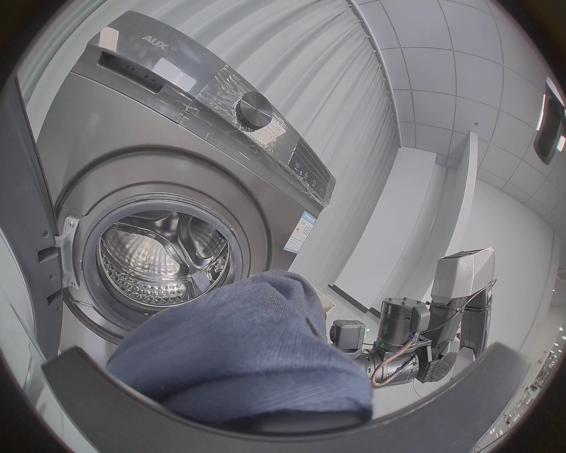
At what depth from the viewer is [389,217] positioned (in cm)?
209.6

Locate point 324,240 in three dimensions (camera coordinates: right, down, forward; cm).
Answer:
(44.8, 16.1, 160.7)

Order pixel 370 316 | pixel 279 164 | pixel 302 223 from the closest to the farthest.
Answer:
1. pixel 279 164
2. pixel 302 223
3. pixel 370 316

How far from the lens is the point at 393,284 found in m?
1.94

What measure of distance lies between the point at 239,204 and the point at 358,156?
5.278 ft

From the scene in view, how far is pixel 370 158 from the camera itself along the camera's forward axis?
1.61m

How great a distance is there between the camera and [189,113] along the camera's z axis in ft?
0.51

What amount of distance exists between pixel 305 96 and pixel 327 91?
248 millimetres

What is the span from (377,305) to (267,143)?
2699mm

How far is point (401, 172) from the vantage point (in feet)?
7.03

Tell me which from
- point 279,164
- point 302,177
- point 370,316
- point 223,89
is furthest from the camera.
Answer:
point 370,316

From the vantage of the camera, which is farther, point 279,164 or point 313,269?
point 313,269

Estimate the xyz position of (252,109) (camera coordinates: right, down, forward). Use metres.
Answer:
(-0.045, -0.172, 0.190)

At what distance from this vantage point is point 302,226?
0.39 meters

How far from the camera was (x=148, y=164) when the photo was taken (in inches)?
6.24

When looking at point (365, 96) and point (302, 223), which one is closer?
point (302, 223)

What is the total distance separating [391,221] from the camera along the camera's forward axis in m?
2.07

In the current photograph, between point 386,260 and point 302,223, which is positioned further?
point 386,260

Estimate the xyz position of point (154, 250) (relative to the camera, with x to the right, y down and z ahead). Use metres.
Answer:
(-0.446, 0.086, 0.434)

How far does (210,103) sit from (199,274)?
587 mm

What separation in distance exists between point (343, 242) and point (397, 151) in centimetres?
212.8

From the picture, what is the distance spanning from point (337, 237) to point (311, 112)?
1.34m

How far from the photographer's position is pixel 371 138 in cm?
148.3
